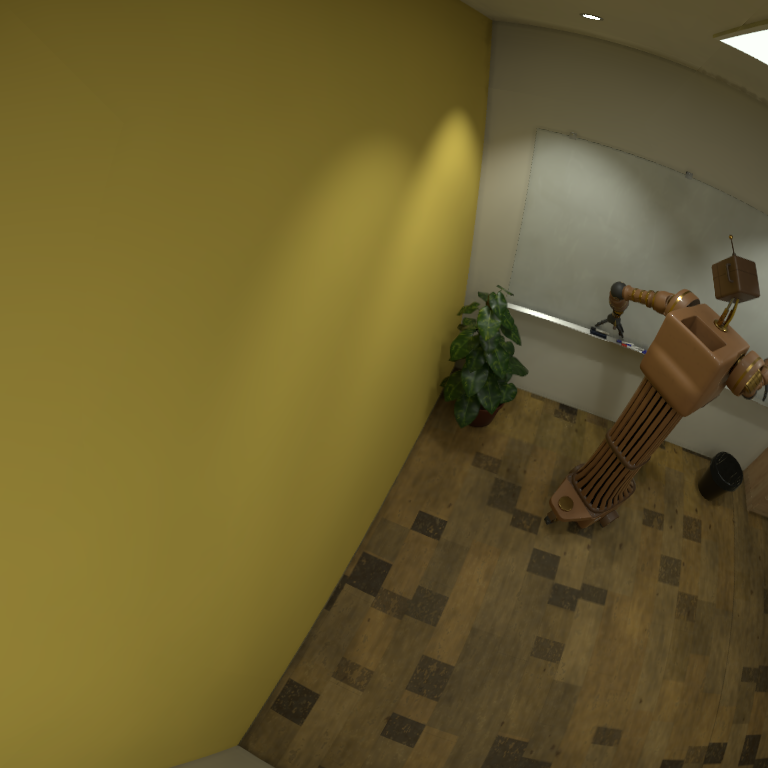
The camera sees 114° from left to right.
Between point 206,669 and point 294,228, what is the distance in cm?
127.2

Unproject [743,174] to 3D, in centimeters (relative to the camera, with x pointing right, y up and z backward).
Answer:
(189.7, 110.6, -117.4)

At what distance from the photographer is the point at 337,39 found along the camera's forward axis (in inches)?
22.36

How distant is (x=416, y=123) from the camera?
103.5cm

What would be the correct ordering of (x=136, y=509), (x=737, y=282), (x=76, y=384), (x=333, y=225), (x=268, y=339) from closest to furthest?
(x=76, y=384) < (x=136, y=509) < (x=268, y=339) < (x=333, y=225) < (x=737, y=282)

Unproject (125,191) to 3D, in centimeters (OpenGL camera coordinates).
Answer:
(-32.8, 24.4, -36.9)

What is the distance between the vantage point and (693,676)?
133.6 centimetres

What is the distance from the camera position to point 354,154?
81.1 centimetres

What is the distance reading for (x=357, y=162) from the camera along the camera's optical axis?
0.84 metres

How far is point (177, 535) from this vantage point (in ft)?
2.19

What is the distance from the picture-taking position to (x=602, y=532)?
2126 millimetres

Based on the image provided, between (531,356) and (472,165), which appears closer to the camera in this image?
(472,165)

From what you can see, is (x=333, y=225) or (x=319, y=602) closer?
(x=333, y=225)

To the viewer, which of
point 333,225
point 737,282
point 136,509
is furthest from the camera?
point 737,282

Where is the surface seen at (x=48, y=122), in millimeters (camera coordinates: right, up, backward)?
(-361, 282, -231)

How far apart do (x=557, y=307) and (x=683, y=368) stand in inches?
48.07

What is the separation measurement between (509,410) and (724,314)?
6.027ft

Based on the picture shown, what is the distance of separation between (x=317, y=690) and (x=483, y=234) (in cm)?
283.3

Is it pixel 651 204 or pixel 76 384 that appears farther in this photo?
pixel 651 204

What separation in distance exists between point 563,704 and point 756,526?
2203 mm

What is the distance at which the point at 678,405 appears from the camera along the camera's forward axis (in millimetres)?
1261

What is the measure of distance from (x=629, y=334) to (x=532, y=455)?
108.5 centimetres

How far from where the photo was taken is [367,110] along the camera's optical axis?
0.78 meters
